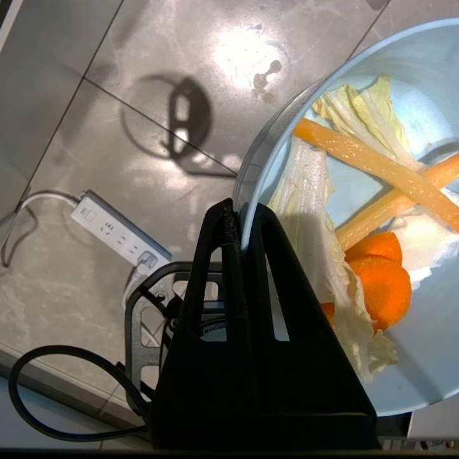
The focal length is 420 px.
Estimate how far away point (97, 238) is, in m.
0.832
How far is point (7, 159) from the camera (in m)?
0.507
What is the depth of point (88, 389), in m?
0.984
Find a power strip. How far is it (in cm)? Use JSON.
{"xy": [102, 220], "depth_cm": 78.8}
